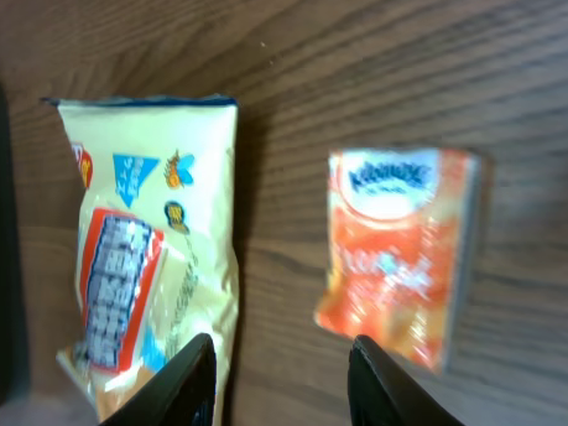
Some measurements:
What is the depth value of pixel (11, 87) in cm? Digits only.
36.7

I wonder if pixel (57, 346) is further away from the camera than pixel (442, 311). Write 1 for yes and 0 for no.
1

Depth-wise, which is further back, pixel (365, 375) or pixel (563, 188)?
pixel (563, 188)

How big is the depth gap between pixel (155, 264) and pixel (538, 178) in cm? Digits only.
7.6

how far pixel (563, 188) from pixel (11, 87)
In cm, please. Digits only.
43.1

